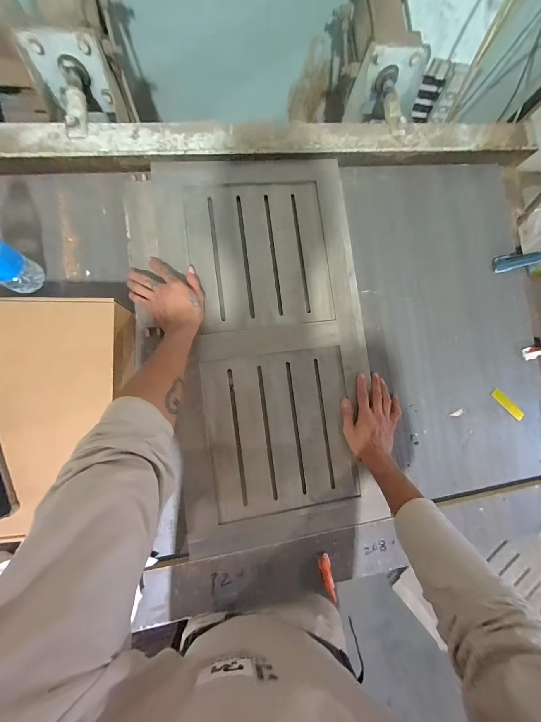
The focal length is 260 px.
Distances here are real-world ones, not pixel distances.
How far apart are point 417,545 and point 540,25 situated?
1358 mm

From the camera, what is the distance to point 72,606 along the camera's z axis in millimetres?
154

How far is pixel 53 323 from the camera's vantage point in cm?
42.7

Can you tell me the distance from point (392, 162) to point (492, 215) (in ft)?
0.906

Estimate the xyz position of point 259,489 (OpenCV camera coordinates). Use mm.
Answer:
(-22, 246, 492)

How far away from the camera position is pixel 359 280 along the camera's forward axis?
22.00 inches

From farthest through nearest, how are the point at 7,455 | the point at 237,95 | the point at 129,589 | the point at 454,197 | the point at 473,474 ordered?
the point at 237,95 > the point at 454,197 > the point at 473,474 > the point at 7,455 > the point at 129,589

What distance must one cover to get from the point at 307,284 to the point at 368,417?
293 millimetres

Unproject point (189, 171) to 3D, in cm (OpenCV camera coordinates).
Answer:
(-16.4, -38.2, 52.0)

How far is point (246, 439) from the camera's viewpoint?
1.639 feet

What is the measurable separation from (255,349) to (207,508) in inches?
12.24

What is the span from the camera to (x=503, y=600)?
0.860 feet

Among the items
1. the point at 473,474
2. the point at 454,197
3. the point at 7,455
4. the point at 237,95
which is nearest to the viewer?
the point at 7,455

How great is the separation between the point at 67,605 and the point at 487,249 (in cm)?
89.4

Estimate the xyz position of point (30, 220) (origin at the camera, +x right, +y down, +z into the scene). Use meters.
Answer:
(-0.454, -0.266, 0.487)

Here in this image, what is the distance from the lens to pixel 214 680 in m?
0.173

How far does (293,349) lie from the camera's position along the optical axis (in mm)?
519

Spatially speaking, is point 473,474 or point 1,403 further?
point 473,474

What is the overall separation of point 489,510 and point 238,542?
51.7 cm

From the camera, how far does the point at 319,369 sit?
0.526m

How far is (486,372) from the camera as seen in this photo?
0.581 metres

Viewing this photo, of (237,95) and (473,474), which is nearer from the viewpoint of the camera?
(473,474)
